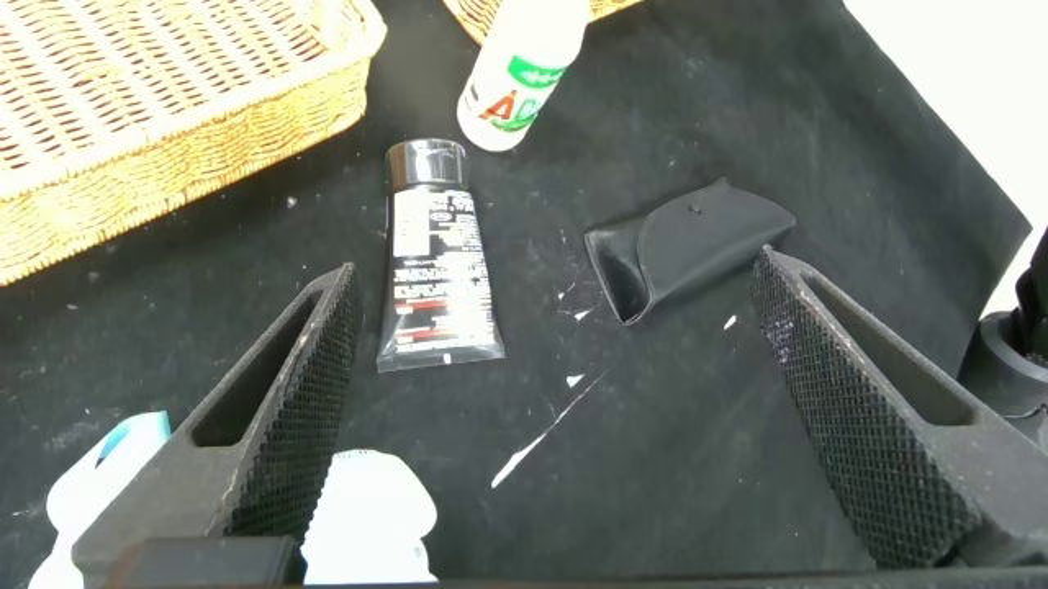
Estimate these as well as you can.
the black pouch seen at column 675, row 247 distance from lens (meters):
0.372
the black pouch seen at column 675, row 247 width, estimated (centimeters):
6.7
